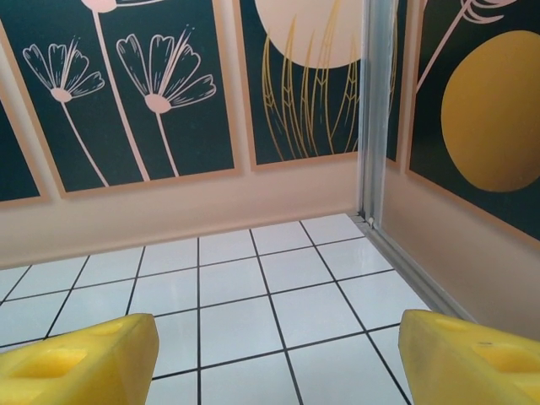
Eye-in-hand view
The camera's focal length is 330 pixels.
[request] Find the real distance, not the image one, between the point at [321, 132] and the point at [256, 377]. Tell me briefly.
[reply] Looks like 450 mm.
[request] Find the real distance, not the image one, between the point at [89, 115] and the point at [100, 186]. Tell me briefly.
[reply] Looks like 127 mm.
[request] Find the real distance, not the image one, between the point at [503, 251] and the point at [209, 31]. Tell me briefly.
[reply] Looks like 525 mm.
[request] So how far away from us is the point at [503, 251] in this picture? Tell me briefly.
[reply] It's about 395 mm away.
